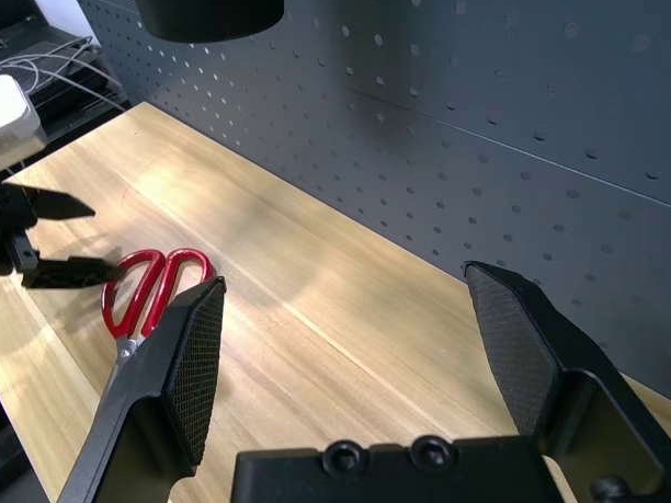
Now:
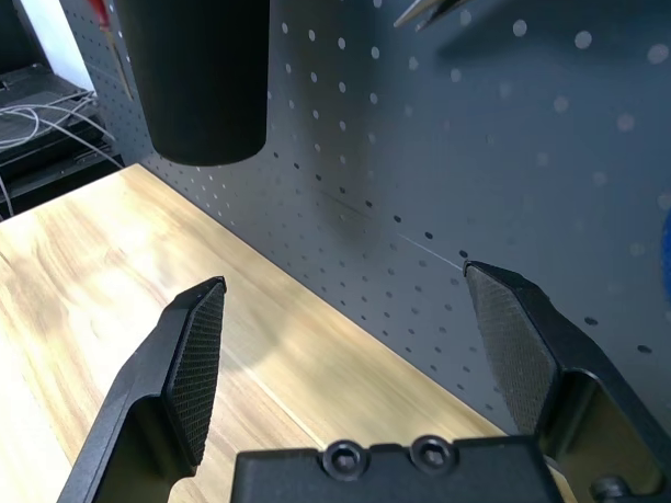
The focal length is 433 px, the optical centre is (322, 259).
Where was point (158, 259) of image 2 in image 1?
[178, 198]
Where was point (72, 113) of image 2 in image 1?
[72, 60]
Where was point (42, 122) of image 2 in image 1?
[42, 72]
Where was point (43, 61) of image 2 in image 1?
[37, 13]
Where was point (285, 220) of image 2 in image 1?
[312, 136]
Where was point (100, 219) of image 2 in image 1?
[112, 163]
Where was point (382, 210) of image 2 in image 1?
[428, 100]
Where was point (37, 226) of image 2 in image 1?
[48, 175]
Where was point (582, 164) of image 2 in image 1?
out of view
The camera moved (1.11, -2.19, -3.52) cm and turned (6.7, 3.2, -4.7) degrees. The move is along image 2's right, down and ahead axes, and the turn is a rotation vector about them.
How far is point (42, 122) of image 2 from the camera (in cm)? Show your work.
Match in image 1: (42, 72)
Lens distortion: small
With the camera's turn undone = (42, 72) rotated by (-6.7, -3.2, 4.7) degrees = (35, 101)
Parallax in y = 101 - 122 = -21 px
Pixels from centre = 101 - 259 = -158 px
Depth = (focal length * move down - pixels from centre * move ahead) / parallax = (433 * (-2.19) - (-158) * (-3.52)) / (-21) = (-948.27 - 556.16) / (-21) = -1504.43 / (-21) = 71.6 cm
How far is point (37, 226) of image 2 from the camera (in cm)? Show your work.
Match in image 1: (48, 175)
Lens distortion: small
With the camera's turn undone = (48, 175) rotated by (-6.7, -3.2, 4.7) degrees = (25, 201)
Parallax in y = 201 - 226 = -25 px
Pixels from centre = 201 - 259 = -58 px
Depth = (focal length * move down - pixels from centre * move ahead) / parallax = (433 * (-2.19) - (-58) * (-3.52)) / (-25) = (-948.27 - 204.16) / (-25) = -1152.43 / (-25) = 46.1 cm
